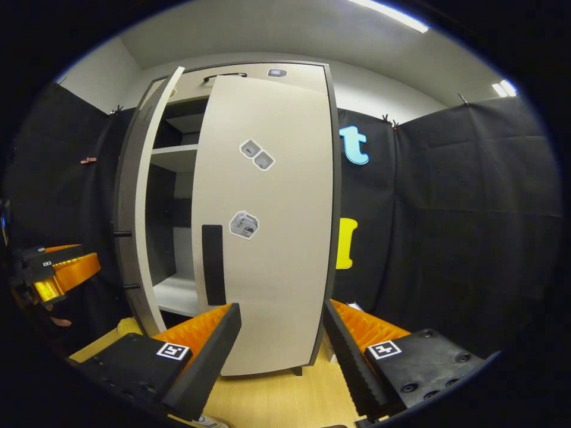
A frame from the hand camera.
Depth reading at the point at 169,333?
8 cm.
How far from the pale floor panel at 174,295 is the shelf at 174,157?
44 cm.
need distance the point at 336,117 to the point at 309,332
57 cm.
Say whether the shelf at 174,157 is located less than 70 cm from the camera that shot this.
Yes.
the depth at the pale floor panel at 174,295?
42 cm.
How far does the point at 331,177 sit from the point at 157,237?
54 cm.
